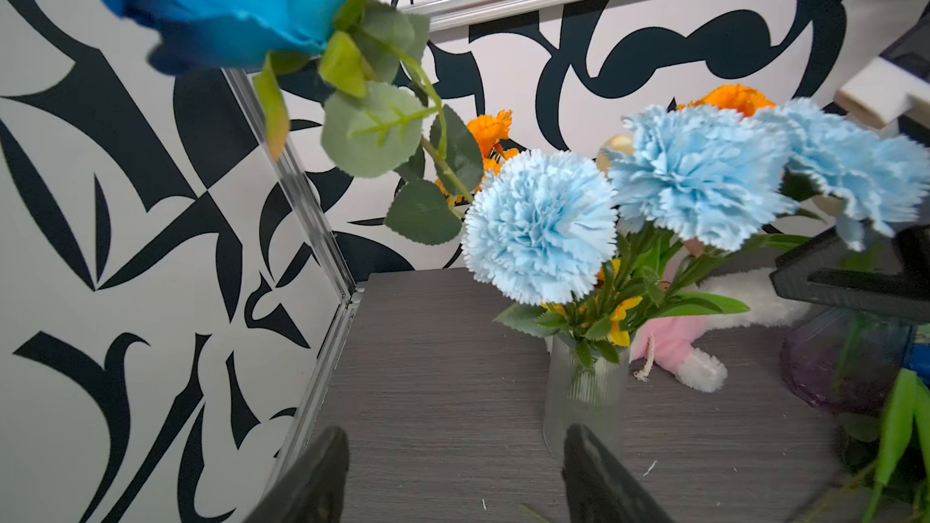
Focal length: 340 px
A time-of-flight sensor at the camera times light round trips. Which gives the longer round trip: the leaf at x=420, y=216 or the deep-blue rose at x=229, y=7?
the leaf

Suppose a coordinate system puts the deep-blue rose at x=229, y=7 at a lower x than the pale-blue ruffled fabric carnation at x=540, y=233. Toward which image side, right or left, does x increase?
right

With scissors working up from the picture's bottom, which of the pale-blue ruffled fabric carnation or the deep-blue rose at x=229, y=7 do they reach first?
the pale-blue ruffled fabric carnation

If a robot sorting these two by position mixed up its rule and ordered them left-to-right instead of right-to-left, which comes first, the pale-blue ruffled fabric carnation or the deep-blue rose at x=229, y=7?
the deep-blue rose

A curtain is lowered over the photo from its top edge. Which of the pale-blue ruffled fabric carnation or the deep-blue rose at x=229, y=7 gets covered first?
the deep-blue rose

